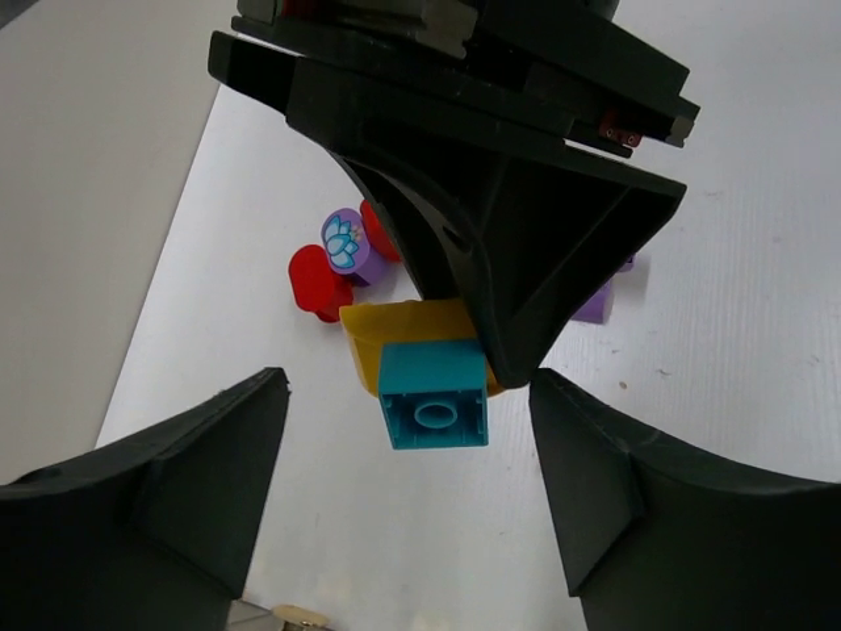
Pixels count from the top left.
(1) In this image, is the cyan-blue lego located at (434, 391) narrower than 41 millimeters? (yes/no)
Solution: Yes
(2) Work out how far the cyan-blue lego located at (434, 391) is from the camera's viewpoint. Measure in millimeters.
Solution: About 146 millimeters
